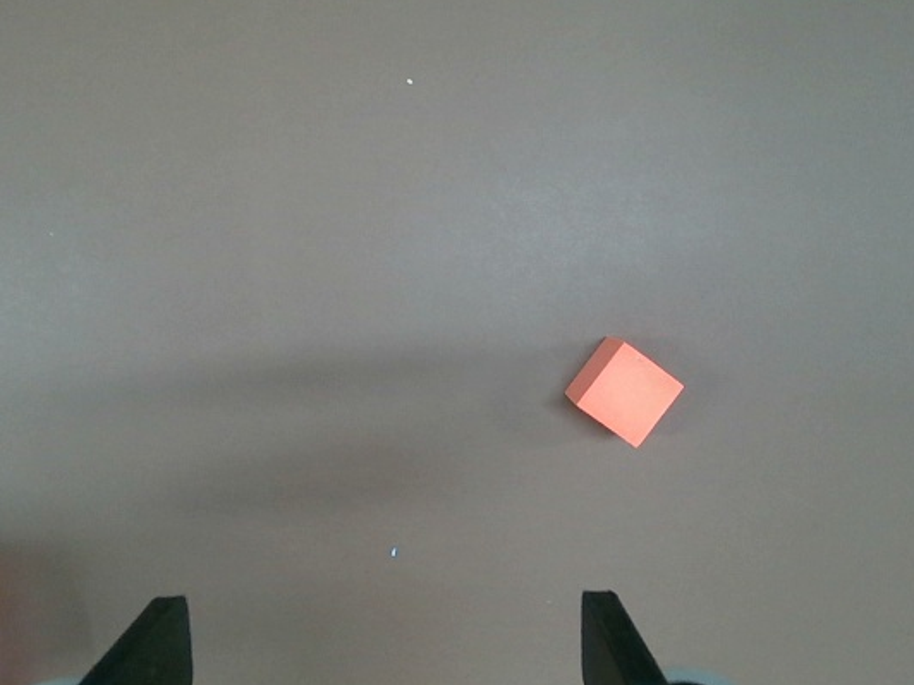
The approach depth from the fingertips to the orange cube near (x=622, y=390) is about 0.35 m.
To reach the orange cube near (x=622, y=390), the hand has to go right.
